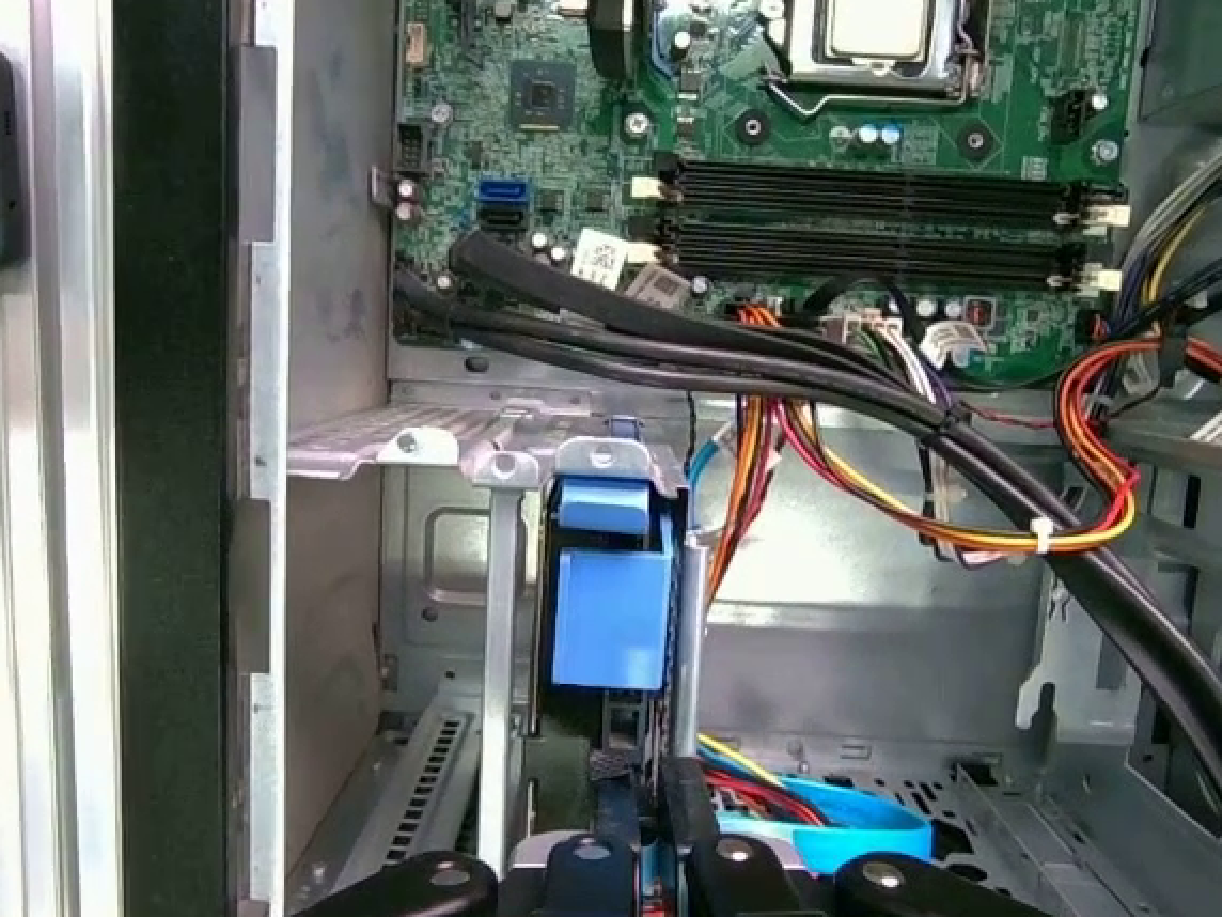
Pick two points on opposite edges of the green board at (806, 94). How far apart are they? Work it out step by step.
Physical size ~ 24.3 cm
Endpoints: (402, 94), (1129, 94)
Size in the image = 1129 - 402 = 727 px
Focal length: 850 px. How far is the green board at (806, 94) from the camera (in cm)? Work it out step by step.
Depth = focal length * physical size / size in the image = 850 * 24.3 / 727 = 28.4 cm
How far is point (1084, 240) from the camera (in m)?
0.276
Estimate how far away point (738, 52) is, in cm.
27.9
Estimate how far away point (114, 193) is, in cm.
13.6
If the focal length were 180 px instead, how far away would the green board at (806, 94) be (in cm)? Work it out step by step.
Depth = focal length * physical size / size in the image = 180 * 24.3 / 727 = 6.0 cm
